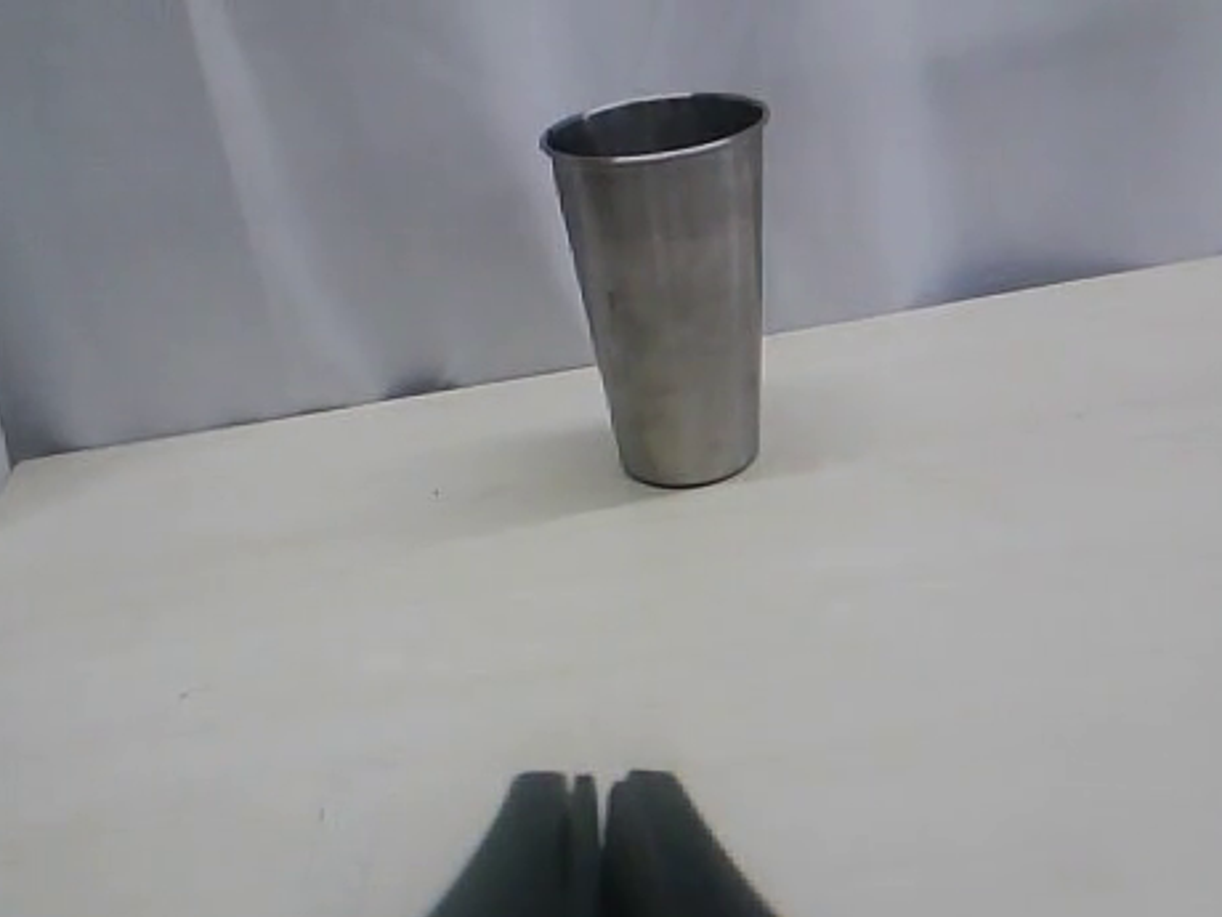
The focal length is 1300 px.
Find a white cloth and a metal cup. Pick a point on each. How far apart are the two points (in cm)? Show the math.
White cloth: at (248, 184), depth ≈ 61.8 cm
Metal cup: at (673, 291), depth ≈ 50.6 cm
Difference across the image ≈ 20.8 cm
Depth difference = 61.8 − 50.6 = 11.2 cm
Straight-line distance = √(difference across the image² + depth difference²) = √(20.8² + 11.2²) = 23.6 cm
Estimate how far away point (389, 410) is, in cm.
66.1
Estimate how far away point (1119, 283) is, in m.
0.658
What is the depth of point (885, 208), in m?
0.665
